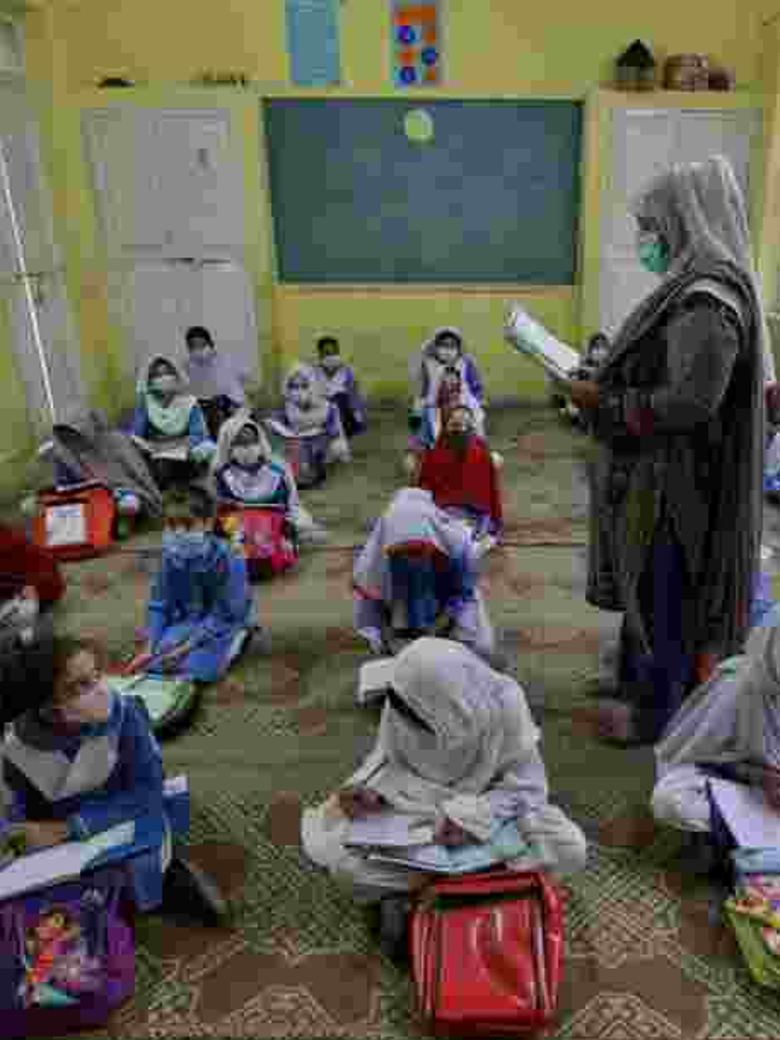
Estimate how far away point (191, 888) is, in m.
2.482
